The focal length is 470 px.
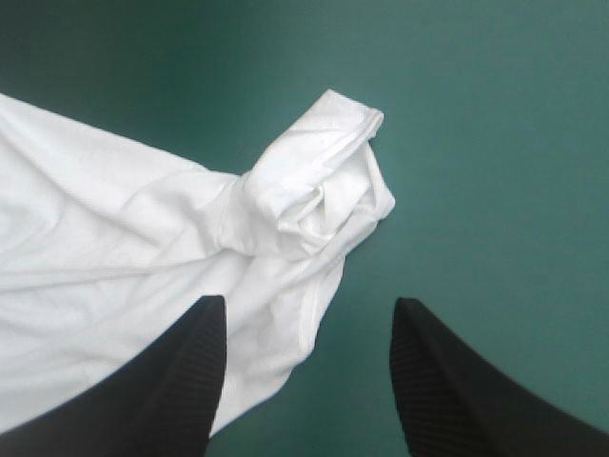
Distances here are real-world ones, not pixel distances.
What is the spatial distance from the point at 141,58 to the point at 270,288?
0.21m

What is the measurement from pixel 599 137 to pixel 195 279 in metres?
0.32

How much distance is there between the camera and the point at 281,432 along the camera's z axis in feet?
1.06

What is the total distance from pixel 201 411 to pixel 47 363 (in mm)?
290

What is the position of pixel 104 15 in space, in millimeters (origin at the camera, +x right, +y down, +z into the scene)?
(-161, -154, 383)

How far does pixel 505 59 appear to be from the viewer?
0.37 m

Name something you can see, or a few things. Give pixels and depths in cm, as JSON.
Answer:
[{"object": "T-shirt", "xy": [106, 248], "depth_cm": 34.4}]

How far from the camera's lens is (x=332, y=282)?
0.34 m

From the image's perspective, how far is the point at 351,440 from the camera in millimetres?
322

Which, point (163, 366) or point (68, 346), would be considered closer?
point (163, 366)

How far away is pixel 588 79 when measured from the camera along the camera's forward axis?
1.181ft

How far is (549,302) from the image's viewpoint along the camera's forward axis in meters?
0.33

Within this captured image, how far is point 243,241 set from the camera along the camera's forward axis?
0.33m

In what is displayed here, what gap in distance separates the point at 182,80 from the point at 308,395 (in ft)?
0.83

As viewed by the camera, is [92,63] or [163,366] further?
[92,63]

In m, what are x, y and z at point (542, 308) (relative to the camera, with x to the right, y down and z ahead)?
(0.167, 0.072, 0.332)

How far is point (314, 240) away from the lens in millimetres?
322
